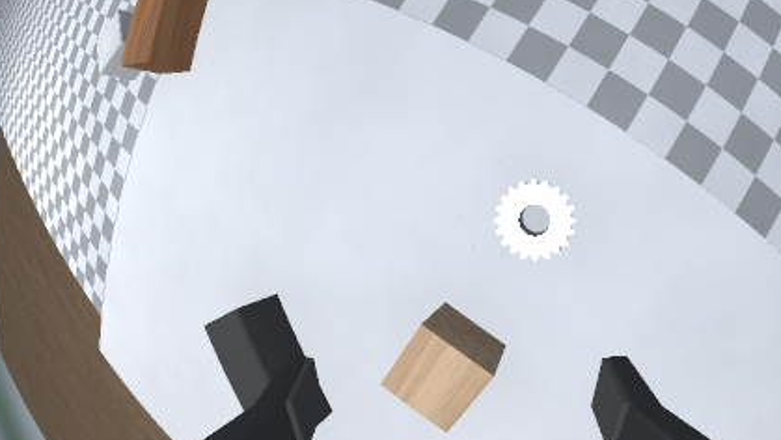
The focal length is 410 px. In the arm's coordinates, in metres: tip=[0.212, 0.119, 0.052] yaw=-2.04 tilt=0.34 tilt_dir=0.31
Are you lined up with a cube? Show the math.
Cube: pixel (444, 366)
Spot straight below the gripper: (498, 312)
Error right in the image ~ -0.015 m
Error up in the image ~ -0.013 m
Image right, in the arm's axes = (cos(yaw), sin(yaw)) = (cos(-2.04), sin(-2.04)) = (-0.452, -0.892)
Image up, in the arm's axes = (-sin(yaw), cos(yaw)) = (0.892, -0.452)
Move = error right * image right + error up * image up = -0.015 * (-0.452, -0.892) + (-0.013) * (0.892, -0.452) = (-0.005, 0.019) m
Target = tip + move = (0.212, 0.119) + (-0.005, 0.019) = (0.207, 0.138) m
Length of the move = sqrt((-0.005)**2 + 0.019**2) = 0.01965 m
Lined up (within 0.02 m)? 0.01965 < 0.02, so yes
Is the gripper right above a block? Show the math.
Block: pixel (256, 347)
Spot straight below the gripper: (498, 312)
Error right in the image ~ -0.106 m
Error up in the image ~ -0.018 m
Image right, in the arm's axes = (cos(yaw), sin(yaw)) = (cos(-2.04), sin(-2.04)) = (-0.452, -0.892)
Image up, in the arm's axes = (-sin(yaw), cos(yaw)) = (0.892, -0.452)
Move = error right * image right + error up * image up = -0.106 * (-0.452, -0.892) + (-0.018) * (0.892, -0.452) = (0.032, 0.103) m
Target = tip + move = (0.212, 0.119) + (0.032, 0.103) = (0.244, 0.222) m
Length of the move = sqrt(0.032**2 + 0.103**2) = 0.108 m
Lined up (within 0.02 m)? 0.108 >= 0.02, so no
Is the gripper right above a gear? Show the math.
Gear: pixel (515, 230)
Spot straight below the gripper: (498, 312)
Error right in the image ~ 0.008 m
Error up in the image ~ 0.037 m
Image right, in the arm's axes = (cos(yaw), sin(yaw)) = (cos(-2.04), sin(-2.04)) = (-0.452, -0.892)
Image up, in the arm's axes = (-sin(yaw), cos(yaw)) = (0.892, -0.452)
Move = error right * image right + error up * image up = 0.008 * (-0.452, -0.892) + 0.037 * (0.892, -0.452) = (0.029, -0.024) m
Target = tip + move = (0.212, 0.119) + (0.029, -0.024) = (0.241, 0.095) m
Length of the move = sqrt(0.029**2 + (-0.024)**2) = 0.038 m
Lined up (within 0.02 m)? 0.038 >= 0.02, so no
